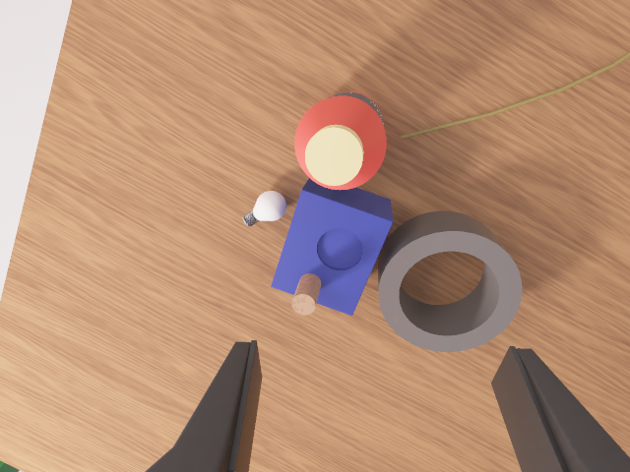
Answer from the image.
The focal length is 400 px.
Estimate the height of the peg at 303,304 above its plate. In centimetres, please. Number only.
3.2
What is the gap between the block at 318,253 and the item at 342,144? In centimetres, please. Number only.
1.6
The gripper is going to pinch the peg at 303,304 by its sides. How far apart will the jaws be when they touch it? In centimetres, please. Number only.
1.7
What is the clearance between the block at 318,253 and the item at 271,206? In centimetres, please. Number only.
1.1
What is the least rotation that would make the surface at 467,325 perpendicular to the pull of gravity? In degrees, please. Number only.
89
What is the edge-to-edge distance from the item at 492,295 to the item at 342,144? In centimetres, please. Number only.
6.6
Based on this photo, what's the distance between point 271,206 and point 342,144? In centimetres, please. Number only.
14.0
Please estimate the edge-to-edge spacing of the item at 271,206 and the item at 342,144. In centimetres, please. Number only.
5.0
